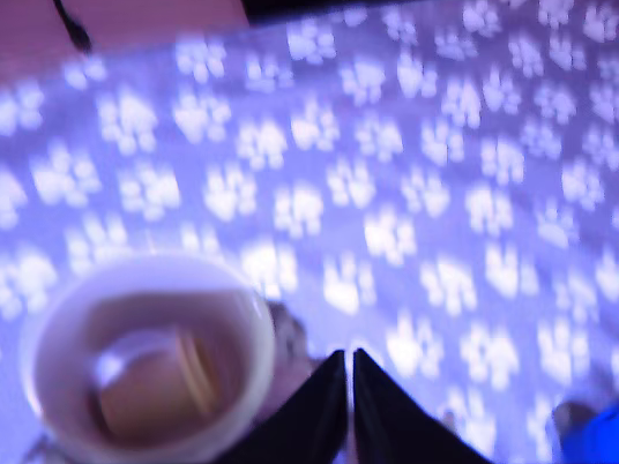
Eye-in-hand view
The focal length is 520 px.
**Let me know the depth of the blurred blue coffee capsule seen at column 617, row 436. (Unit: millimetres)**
231 mm

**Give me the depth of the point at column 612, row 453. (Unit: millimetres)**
227 mm

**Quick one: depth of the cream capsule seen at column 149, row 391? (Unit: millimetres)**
215 mm

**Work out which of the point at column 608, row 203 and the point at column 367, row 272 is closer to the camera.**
the point at column 367, row 272

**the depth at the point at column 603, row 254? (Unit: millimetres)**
326 mm

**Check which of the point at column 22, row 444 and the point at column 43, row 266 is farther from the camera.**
the point at column 43, row 266

